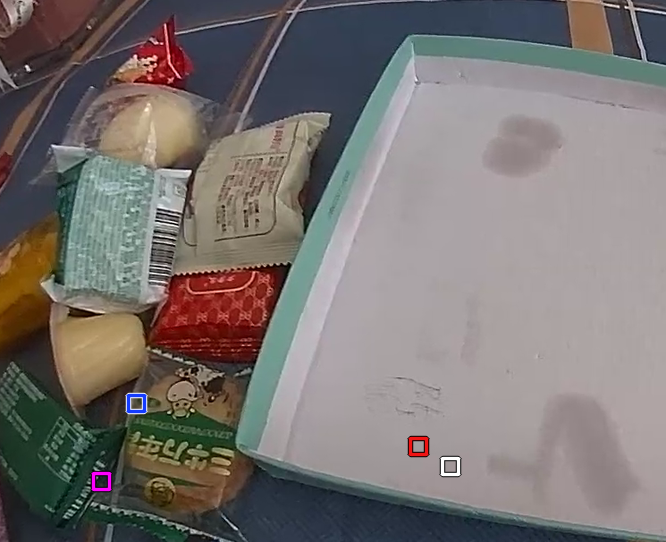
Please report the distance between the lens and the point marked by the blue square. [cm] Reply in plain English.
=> Looks like 19.7 cm.
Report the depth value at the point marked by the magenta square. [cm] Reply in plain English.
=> Its depth is about 19.9 cm.
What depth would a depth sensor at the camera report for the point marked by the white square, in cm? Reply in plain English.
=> Close to 17.2 cm.
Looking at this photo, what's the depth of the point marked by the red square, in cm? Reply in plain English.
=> 17.8 cm, roughly.
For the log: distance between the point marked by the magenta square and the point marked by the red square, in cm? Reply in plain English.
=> My estimate is 13.0 cm.
